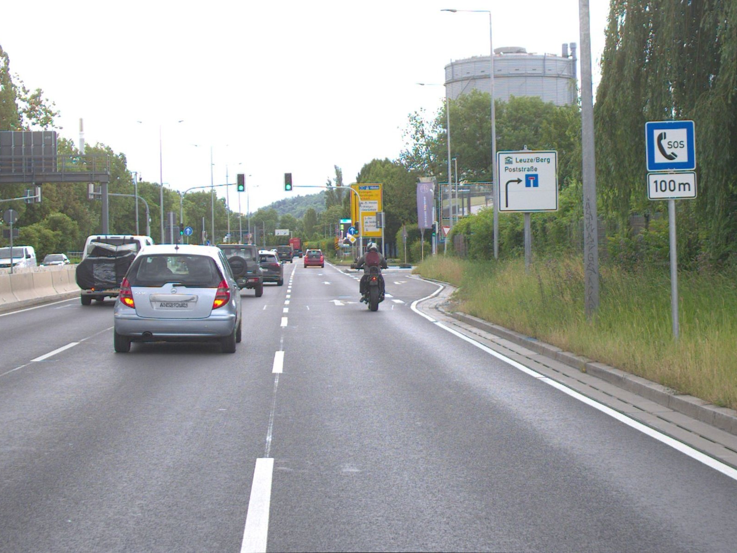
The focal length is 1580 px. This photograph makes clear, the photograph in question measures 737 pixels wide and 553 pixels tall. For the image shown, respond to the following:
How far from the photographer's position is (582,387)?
58.0 feet

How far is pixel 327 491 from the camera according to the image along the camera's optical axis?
10139 mm

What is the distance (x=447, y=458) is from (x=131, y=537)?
3593 millimetres

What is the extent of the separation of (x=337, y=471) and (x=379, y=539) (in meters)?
2.57

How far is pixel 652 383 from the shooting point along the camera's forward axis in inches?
662

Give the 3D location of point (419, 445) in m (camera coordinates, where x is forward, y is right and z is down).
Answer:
(12.43, 0.41, 1.32)

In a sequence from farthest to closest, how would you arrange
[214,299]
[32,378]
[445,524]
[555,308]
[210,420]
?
[555,308] > [214,299] > [32,378] > [210,420] > [445,524]

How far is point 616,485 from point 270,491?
227 cm

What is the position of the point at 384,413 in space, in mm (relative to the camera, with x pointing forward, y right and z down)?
(14707, 154, 1269)

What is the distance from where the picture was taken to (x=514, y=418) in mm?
14430

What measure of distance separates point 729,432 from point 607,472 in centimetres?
262

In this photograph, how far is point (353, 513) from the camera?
9.26m

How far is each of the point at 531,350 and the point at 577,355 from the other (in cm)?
271

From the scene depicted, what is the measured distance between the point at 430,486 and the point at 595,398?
6.28m

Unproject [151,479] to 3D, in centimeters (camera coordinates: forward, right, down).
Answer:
(1061, -146, 135)

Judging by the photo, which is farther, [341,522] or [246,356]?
[246,356]

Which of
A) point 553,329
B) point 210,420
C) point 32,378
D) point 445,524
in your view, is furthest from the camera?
point 553,329

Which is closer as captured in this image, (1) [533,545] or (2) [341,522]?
(1) [533,545]

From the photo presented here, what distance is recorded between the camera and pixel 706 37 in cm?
2710

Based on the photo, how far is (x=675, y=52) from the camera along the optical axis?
1047 inches

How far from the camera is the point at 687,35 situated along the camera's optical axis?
2593 cm

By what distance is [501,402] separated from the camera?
15.8m

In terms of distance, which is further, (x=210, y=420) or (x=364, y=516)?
(x=210, y=420)
